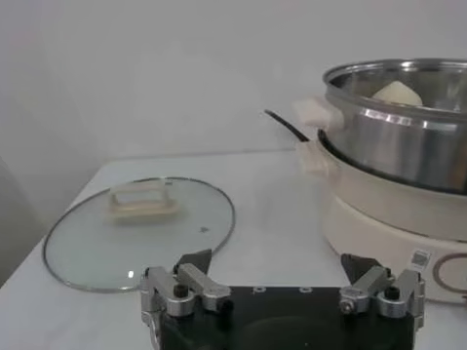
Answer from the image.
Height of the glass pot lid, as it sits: 4.5 cm
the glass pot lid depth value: 45.1 cm
